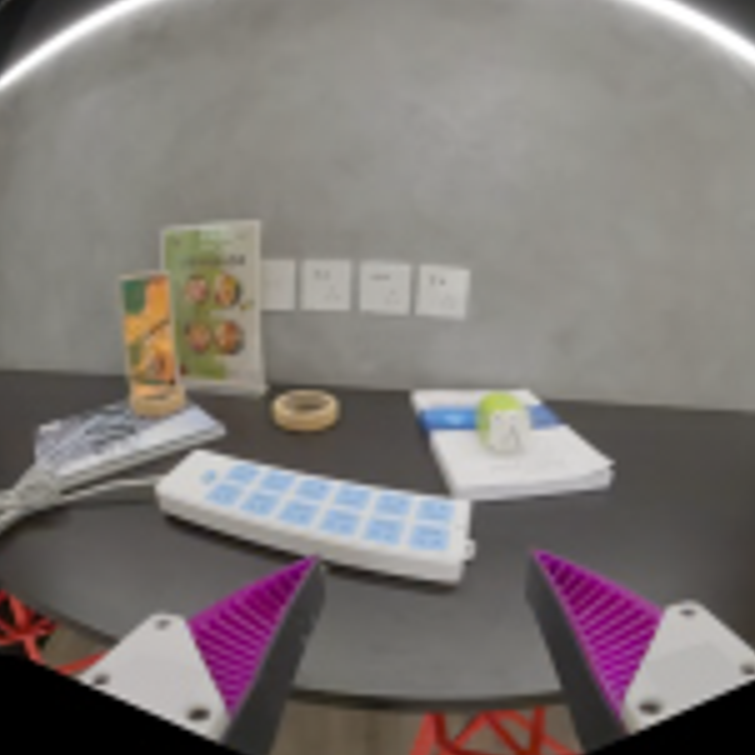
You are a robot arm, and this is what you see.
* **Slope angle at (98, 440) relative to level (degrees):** 1
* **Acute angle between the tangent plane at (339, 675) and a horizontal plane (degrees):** 0
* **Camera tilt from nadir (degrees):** 72
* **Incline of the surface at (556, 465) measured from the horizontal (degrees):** 3
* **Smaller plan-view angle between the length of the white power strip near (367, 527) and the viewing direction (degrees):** 76
